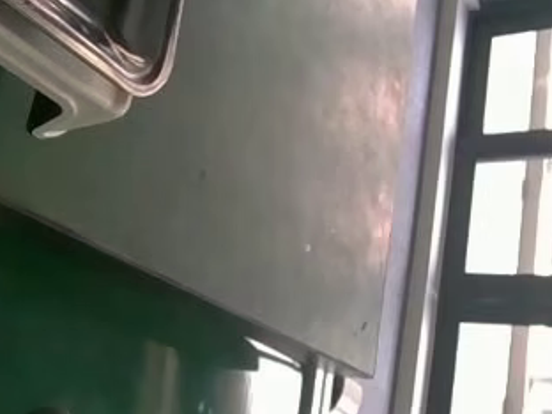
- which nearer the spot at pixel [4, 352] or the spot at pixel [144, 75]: spot at pixel [144, 75]
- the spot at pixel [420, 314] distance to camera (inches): 108.1
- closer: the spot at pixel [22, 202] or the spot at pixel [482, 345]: spot at pixel [22, 202]
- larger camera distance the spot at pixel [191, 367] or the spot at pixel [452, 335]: spot at pixel [452, 335]
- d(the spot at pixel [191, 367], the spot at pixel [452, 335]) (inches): 99.3
